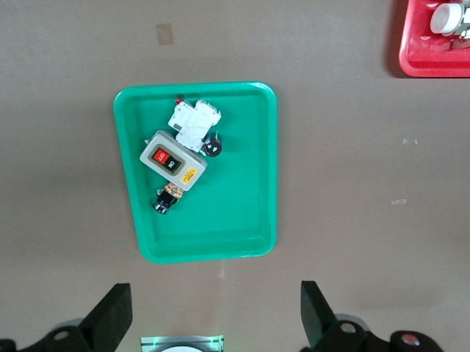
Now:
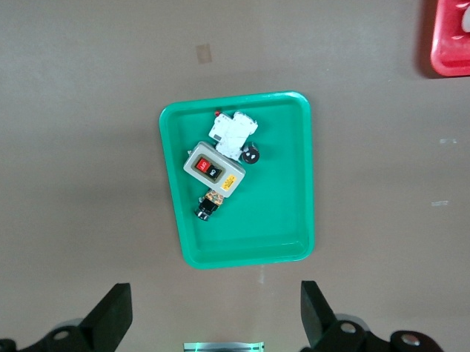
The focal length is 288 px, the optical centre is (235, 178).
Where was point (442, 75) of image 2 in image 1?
[408, 75]
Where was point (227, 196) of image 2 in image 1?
[187, 189]
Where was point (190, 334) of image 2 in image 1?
[147, 329]
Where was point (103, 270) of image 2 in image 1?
[52, 264]
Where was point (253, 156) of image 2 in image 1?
[214, 149]
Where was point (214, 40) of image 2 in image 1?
[176, 20]
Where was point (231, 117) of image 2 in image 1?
[193, 106]
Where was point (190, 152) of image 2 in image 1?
[147, 141]
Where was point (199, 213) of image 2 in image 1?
[157, 206]
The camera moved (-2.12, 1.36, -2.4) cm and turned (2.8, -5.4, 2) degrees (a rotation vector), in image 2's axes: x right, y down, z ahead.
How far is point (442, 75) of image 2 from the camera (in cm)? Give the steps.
Match in image 1: (408, 75)
Lens distortion: small
Without the rotation = (408, 75) rotated by (-2.8, 5.4, -2) degrees = (440, 78)
Shift in y = 78 - 75 = 3 px, too small to triangulate
Depth ≈ 49.8 cm
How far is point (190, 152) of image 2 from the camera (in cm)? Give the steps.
Match in image 1: (147, 141)
Lens distortion: small
Without the rotation = (147, 141) rotated by (-2.8, 5.4, -2) degrees = (175, 158)
Shift in x = 175 - 190 = -15 px
Pixels from centre = 175 - 235 = -60 px
Depth = (focal length · move right - pixels from centre · move ahead) / shift = (288 · (-2.12) - (-60) · (-2.4)) / (-15) = (-610.56 - 144) / (-15) = -754.56 / (-15) = 50.3 cm
